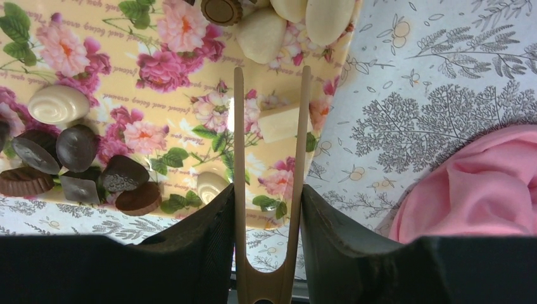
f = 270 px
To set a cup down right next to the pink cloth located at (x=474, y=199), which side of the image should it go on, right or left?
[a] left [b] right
[b]
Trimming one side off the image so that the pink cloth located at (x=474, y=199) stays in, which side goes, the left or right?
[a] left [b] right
[a]
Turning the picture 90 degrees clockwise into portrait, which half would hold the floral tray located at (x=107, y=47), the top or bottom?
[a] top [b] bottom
[a]
